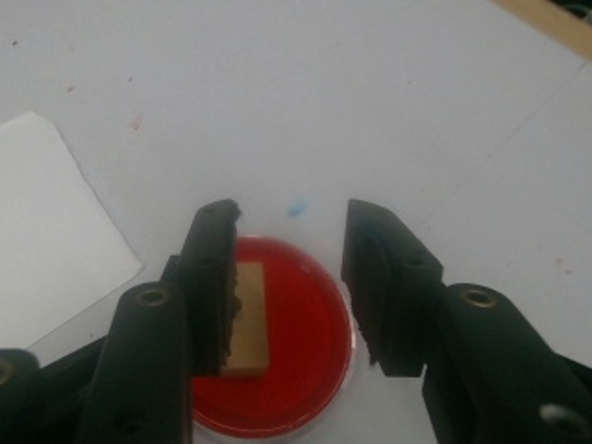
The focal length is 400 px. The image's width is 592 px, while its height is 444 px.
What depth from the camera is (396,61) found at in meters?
0.274

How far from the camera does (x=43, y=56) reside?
214mm

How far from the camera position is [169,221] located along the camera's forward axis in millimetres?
180

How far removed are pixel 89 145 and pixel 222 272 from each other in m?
0.152

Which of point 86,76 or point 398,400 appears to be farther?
point 86,76

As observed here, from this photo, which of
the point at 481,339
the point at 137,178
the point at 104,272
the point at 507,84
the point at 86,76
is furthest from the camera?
the point at 507,84

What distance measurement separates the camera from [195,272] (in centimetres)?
7.5

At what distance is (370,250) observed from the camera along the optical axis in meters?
0.090

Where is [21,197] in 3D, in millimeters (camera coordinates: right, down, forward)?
(-124, -11, 169)

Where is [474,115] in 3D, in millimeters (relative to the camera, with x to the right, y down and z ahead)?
(111, -67, 262)

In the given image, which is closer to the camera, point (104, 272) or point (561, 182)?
point (104, 272)

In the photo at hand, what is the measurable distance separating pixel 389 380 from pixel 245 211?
0.315ft

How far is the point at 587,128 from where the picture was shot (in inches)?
10.96

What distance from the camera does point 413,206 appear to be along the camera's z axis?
21.5 centimetres

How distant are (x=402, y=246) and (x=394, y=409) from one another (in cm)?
10.4

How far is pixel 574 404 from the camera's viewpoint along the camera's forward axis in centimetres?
5.3

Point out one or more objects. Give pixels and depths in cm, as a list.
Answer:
- small wooden stamp [248,313]: 13.4 cm

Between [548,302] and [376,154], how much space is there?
11.0 cm
